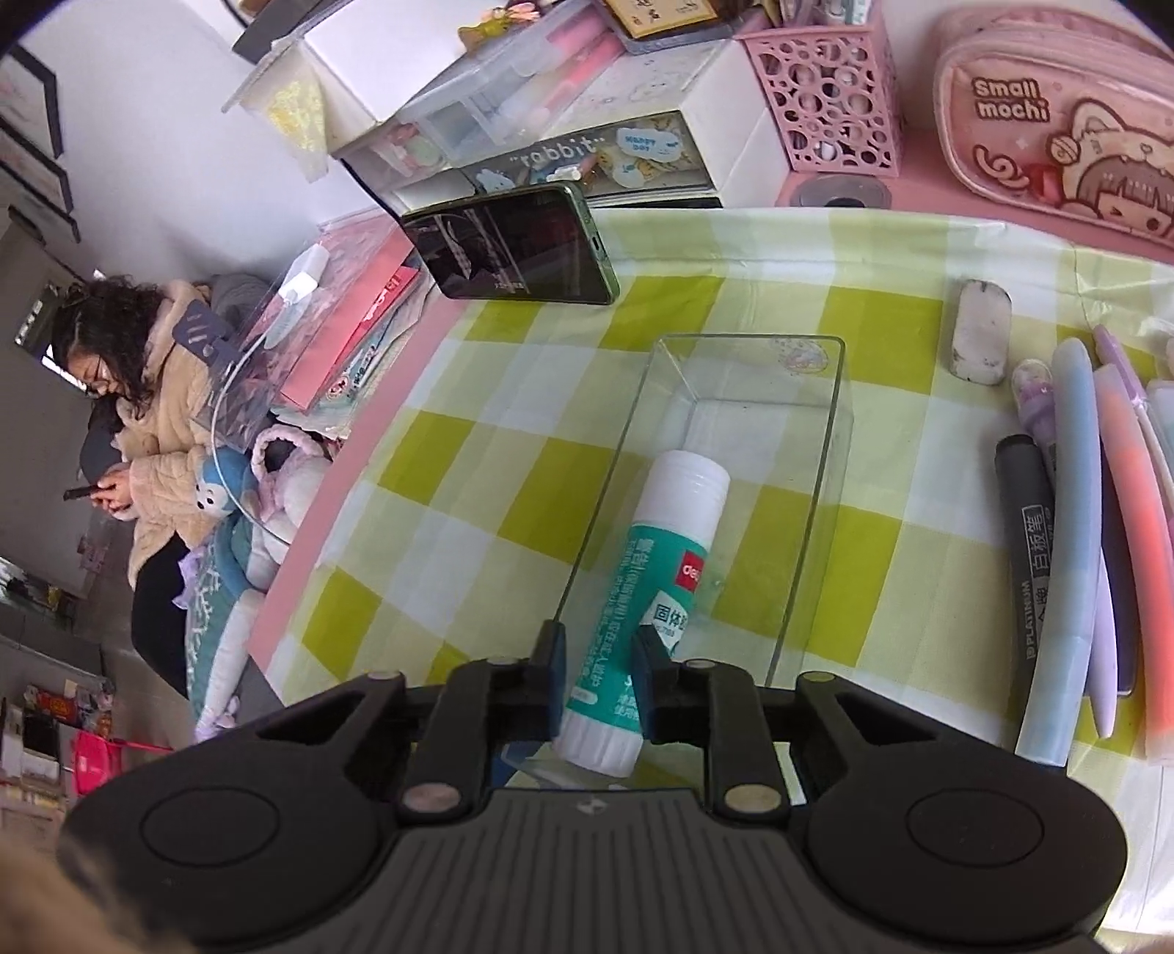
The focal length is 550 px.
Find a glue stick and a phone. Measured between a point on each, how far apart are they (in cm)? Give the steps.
Glue stick: at (654, 580), depth ≈ 17.2 cm
Phone: at (514, 250), depth ≈ 29.1 cm
Difference in the image plane ≈ 18.5 cm
Depth difference = 29.1 - 17.2 = 11.9 cm
Distance = √(difference in the image plane² + depth difference²) = √(18.5² + 11.9²) = 22.0 cm
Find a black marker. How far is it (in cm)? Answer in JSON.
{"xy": [1032, 544], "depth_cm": 12.8}
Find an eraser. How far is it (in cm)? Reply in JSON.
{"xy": [980, 331], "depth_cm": 16.9}
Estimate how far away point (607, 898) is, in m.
0.042
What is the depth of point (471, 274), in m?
0.335
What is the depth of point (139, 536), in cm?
101.7
